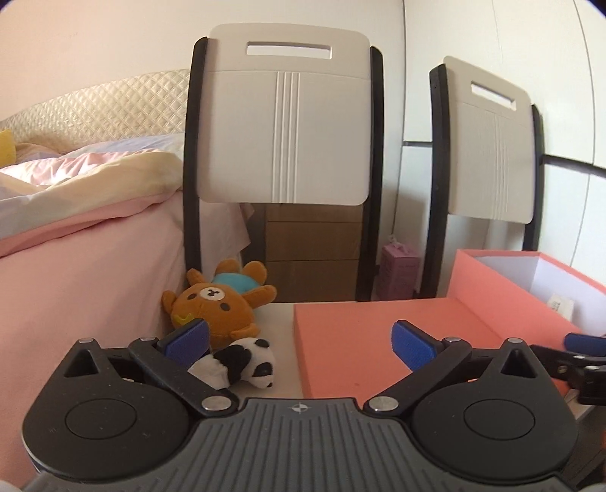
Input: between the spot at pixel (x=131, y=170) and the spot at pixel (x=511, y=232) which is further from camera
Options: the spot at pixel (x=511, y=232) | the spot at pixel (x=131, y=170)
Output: the spot at pixel (x=511, y=232)
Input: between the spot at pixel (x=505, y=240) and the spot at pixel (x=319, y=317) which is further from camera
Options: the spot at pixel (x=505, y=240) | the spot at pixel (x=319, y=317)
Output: the spot at pixel (x=505, y=240)
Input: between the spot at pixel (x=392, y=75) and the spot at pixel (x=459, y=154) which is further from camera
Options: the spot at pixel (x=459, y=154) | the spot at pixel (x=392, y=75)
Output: the spot at pixel (x=392, y=75)
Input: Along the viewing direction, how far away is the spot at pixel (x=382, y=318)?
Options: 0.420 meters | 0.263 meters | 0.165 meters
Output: 0.420 meters
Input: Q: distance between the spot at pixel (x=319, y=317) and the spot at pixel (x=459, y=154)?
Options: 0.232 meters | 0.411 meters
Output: 0.411 meters
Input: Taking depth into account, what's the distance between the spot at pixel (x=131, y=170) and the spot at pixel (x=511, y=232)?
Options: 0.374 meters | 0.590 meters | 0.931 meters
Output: 0.931 meters
